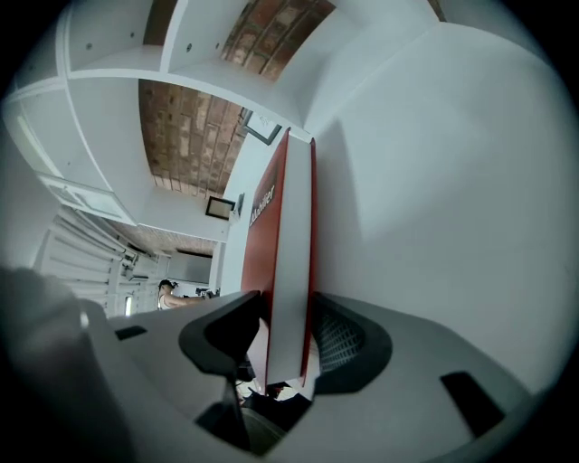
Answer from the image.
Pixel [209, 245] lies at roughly 1849 millimeters from the camera.
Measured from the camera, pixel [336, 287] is 125 millimeters away.
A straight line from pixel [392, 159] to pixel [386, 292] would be 110 millimeters long.
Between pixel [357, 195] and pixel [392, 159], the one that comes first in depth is pixel [392, 159].
